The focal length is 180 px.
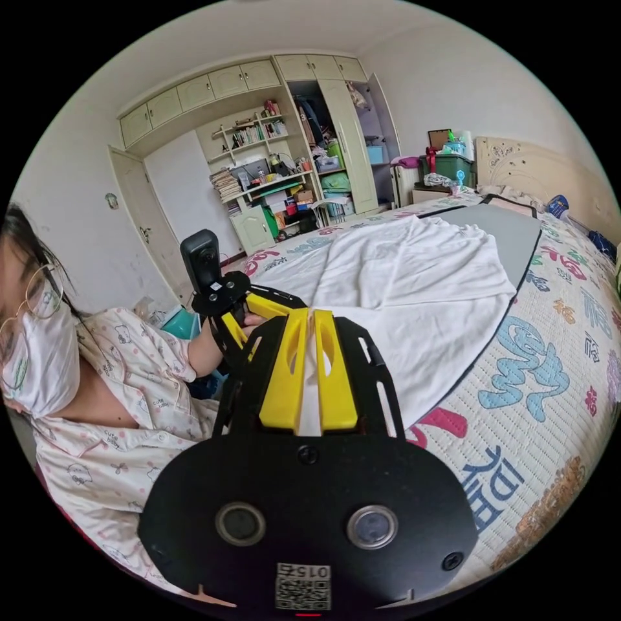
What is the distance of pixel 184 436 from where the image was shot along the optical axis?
0.380 m

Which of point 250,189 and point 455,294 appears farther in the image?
point 250,189

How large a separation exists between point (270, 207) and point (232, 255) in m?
1.325

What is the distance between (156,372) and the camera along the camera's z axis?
40.9 cm

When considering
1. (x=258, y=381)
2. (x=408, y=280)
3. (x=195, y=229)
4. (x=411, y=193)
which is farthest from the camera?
(x=195, y=229)

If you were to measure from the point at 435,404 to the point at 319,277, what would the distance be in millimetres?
447

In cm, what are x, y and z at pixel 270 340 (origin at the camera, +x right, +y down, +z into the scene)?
(-2.2, 1.3, 9.4)

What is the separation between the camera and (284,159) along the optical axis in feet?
9.046

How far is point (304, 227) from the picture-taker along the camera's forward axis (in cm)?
337.2

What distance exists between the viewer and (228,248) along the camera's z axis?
354.5 cm

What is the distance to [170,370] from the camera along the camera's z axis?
46.2 centimetres

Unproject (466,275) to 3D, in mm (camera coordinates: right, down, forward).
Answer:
(381, -99, 352)

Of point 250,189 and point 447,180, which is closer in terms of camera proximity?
point 447,180

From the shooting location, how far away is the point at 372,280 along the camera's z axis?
17.41 inches

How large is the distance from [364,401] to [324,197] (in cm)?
368.6

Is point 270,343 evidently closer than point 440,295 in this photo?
Yes

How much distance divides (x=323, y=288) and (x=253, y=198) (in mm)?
3162

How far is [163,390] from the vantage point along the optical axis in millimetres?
400

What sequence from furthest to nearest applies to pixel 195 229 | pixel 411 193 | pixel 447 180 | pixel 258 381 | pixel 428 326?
pixel 195 229 → pixel 411 193 → pixel 447 180 → pixel 428 326 → pixel 258 381

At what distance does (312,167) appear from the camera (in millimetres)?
2575

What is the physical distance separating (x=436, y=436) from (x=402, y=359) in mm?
134

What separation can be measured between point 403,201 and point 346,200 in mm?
1043

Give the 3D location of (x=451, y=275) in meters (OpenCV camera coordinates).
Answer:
(0.340, -0.096, 0.364)
